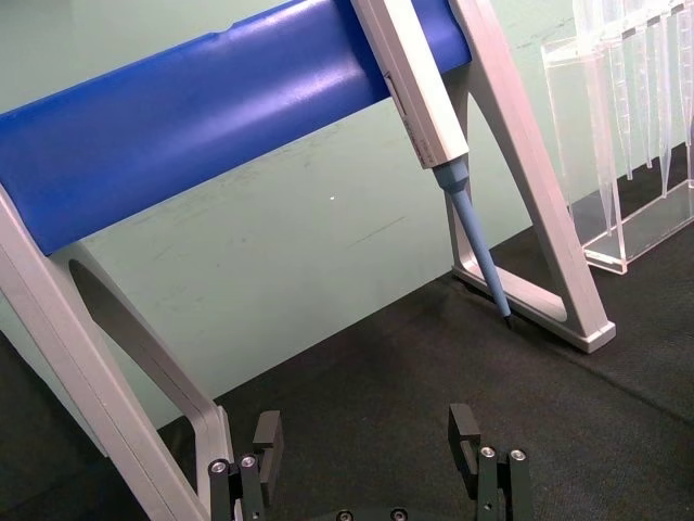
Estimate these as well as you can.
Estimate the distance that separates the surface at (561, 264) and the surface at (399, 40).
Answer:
6.9 inches
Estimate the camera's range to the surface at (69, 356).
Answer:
8.2 inches
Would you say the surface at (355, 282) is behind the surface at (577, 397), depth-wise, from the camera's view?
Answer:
yes
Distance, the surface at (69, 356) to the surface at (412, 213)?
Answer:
24.9 inches
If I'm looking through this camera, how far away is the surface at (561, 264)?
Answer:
11.1 inches
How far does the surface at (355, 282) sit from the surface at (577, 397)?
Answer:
20.9 inches
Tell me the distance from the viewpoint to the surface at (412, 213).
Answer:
30.5 inches
